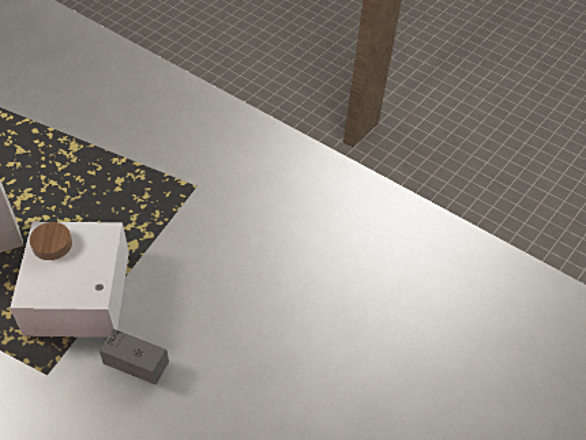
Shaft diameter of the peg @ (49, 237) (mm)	43
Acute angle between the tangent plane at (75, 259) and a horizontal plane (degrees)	0
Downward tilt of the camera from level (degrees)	49
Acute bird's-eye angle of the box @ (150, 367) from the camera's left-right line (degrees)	21
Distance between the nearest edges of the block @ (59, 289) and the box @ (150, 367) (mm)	5
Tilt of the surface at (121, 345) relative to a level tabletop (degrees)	0
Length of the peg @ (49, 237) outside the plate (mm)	12
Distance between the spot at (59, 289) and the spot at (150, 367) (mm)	124
